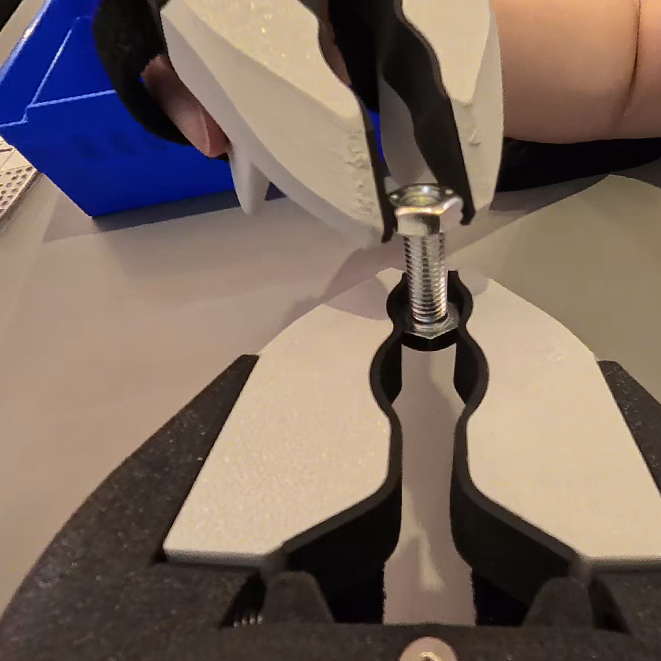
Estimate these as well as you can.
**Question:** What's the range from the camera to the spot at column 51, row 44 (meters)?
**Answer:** 0.480 m, roughly.

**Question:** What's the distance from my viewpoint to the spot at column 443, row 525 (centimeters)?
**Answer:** About 25.3 cm.

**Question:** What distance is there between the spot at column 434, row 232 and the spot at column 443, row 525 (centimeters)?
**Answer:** ~19.9 cm

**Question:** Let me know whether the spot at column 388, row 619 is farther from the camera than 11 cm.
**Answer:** Yep.

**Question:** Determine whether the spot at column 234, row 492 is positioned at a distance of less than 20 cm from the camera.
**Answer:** Yep.

